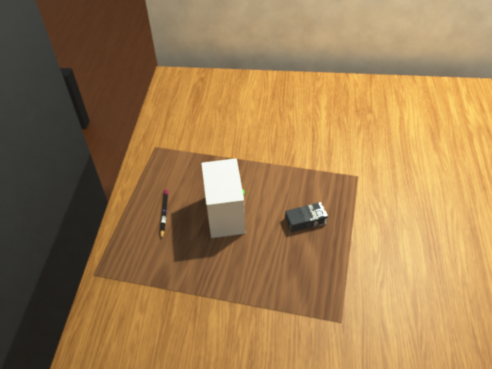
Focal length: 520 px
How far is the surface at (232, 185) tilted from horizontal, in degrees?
0 degrees

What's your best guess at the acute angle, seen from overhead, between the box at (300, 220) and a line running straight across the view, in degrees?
16 degrees

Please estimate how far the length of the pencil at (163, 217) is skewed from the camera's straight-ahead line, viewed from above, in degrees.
0 degrees

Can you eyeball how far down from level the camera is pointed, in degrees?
49 degrees

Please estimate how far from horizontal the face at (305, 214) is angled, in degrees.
0 degrees

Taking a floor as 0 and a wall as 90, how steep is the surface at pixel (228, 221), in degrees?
90 degrees

